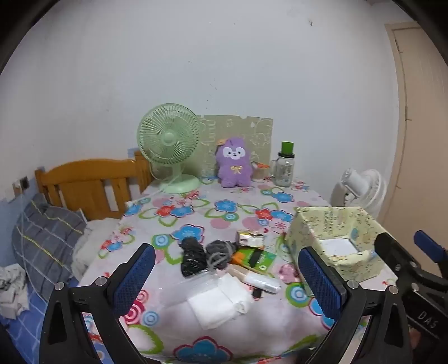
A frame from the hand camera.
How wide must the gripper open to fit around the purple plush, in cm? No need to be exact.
For the purple plush, the width is 13 cm.
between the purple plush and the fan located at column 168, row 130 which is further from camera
Of the purple plush and the fan located at column 168, row 130, the one farther from the camera is the purple plush.
